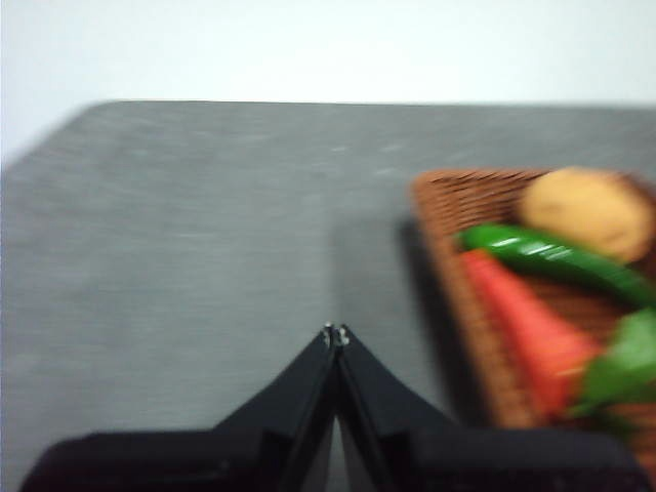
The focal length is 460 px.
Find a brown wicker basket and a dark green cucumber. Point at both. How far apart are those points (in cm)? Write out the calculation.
Brown wicker basket: at (460, 298), depth ≈ 25.0 cm
Dark green cucumber: at (554, 258), depth ≈ 32.4 cm
Offset in the image plane ≈ 8.6 cm
Depth offset = 32.4 - 25.0 = 7.4 cm
Distance = sqrt(offset in the image plane^2 + depth offset^2) = sqrt(8.6^2 + 7.4^2) = 11.3 cm
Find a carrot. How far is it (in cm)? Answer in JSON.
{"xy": [528, 328], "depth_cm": 25.5}
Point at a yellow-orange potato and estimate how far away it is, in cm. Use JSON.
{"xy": [589, 209], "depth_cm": 32.4}
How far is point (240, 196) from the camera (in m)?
0.46
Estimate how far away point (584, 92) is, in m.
0.76
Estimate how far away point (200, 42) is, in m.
0.67
